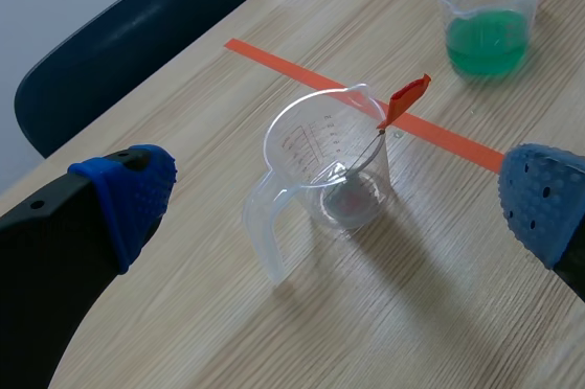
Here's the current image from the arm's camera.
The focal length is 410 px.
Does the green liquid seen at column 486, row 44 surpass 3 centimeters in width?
yes

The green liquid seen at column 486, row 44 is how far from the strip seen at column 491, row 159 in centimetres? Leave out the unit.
11.1

